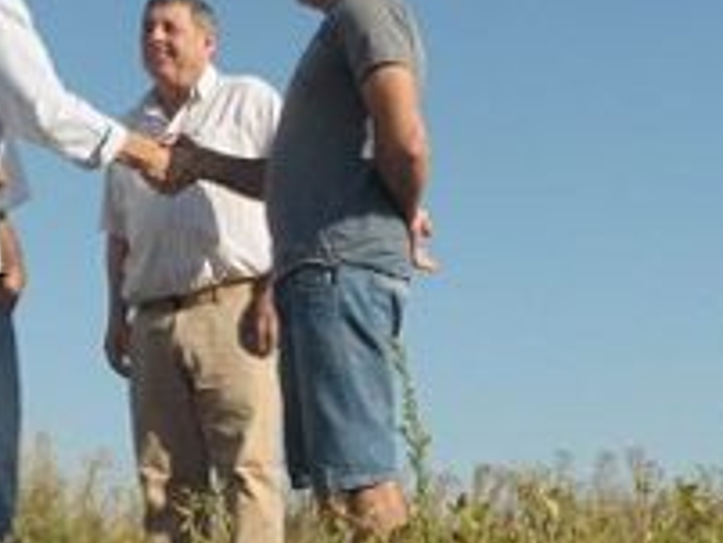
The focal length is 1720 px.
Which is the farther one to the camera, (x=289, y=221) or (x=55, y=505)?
(x=55, y=505)

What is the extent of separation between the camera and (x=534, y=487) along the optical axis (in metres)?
2.92

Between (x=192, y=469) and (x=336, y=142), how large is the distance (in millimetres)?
1299

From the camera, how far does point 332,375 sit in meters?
3.56

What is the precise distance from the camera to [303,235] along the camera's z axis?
12.0ft

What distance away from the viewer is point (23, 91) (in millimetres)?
3719

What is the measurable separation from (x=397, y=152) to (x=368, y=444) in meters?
0.61

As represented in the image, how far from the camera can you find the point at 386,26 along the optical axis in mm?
3648

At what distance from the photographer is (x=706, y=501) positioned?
3.19 metres

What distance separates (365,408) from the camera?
3.58 metres

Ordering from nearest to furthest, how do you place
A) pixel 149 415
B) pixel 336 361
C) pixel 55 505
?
1. pixel 336 361
2. pixel 149 415
3. pixel 55 505

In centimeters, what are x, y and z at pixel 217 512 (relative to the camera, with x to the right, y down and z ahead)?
(-26, 44, 313)

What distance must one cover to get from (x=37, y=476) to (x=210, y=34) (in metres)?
5.28

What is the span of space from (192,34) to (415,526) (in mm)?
2946

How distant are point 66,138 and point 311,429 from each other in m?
0.84

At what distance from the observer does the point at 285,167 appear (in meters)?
3.76

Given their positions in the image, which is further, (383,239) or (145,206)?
(145,206)

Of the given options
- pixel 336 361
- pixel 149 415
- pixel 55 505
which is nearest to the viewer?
pixel 336 361

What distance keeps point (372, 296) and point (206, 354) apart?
0.95 meters

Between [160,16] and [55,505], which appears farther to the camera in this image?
[55,505]

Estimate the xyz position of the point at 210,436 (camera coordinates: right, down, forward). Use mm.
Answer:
(-394, 431, 4482)

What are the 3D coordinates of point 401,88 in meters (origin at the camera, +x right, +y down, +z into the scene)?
(0.08, -0.38, 3.56)

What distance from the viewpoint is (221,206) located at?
453 cm
